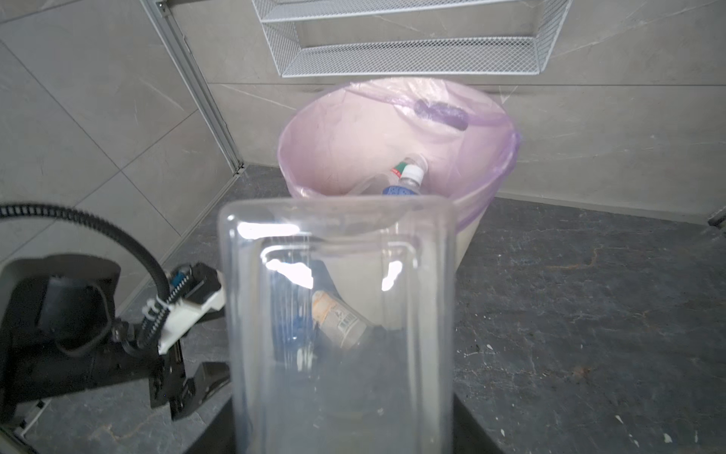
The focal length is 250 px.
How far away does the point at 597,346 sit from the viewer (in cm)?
39.1

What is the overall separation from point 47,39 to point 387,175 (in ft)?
2.09

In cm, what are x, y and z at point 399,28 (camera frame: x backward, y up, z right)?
(-46.1, 33.8, 9.6)

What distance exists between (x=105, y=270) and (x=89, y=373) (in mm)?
92

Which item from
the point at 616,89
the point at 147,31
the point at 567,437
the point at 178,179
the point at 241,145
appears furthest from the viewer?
the point at 241,145

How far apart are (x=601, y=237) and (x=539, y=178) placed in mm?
157

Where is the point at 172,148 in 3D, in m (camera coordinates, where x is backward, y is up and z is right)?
(-0.678, 0.197, -0.467)

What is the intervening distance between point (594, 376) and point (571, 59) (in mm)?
465

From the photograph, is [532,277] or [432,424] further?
[532,277]

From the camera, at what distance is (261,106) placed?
69.7 cm

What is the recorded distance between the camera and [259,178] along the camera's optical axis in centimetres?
78.4

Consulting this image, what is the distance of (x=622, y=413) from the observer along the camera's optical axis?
34.2cm

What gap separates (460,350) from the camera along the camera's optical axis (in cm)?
41.5

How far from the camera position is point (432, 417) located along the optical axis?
0.06m

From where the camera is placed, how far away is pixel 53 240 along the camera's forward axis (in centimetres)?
49.0

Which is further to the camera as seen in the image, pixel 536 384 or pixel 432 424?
pixel 536 384

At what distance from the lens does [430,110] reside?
14.81 inches

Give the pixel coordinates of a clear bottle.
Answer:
(341, 315)

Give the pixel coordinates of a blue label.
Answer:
(400, 191)
